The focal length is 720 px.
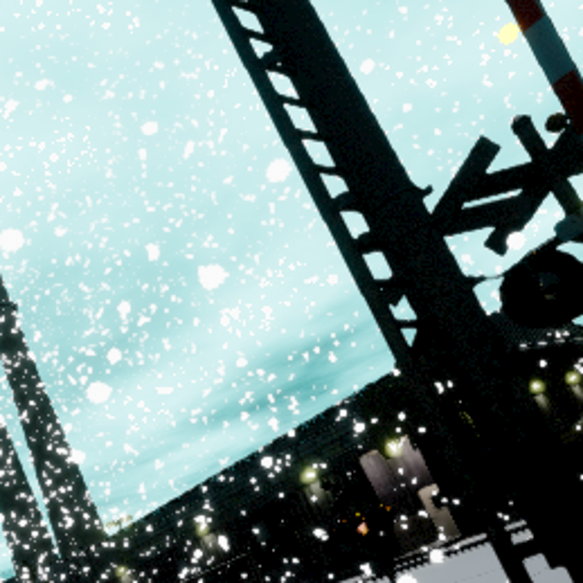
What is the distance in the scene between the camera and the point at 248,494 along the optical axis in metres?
40.1

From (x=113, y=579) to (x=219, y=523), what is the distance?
12.2m

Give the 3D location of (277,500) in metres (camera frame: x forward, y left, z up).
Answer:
(38.64, 0.78, -11.47)

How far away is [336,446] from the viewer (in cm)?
3675

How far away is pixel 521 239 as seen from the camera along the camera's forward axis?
677cm

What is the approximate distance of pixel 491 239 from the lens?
903 cm

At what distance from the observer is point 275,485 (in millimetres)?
38951

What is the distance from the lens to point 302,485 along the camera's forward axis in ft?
124

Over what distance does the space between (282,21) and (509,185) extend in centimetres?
305

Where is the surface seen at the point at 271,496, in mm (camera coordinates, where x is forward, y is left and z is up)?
(38939, 1153, -11322)

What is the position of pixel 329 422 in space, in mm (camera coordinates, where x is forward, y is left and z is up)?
(36826, -1715, -6727)

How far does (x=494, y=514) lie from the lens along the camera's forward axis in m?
6.73

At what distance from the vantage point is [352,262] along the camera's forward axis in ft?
25.1

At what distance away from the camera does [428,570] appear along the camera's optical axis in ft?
87.9

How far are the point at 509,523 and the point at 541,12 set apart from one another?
2678 centimetres
